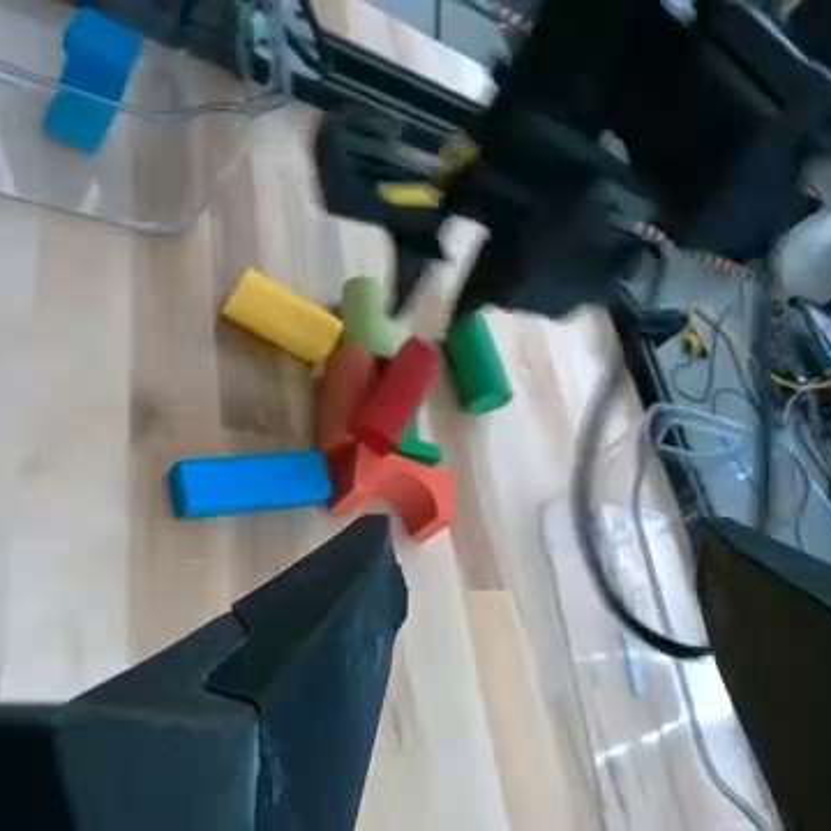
If you nudge a selection box from the blue block at (222, 485) to the green cylinder at (483, 388) on this image using arrow keys, do you press right or left?
Answer:
right
To slide the blue block at (222, 485) away from the centre of the photo, which side of it should you push on, right or left?
Answer:
right
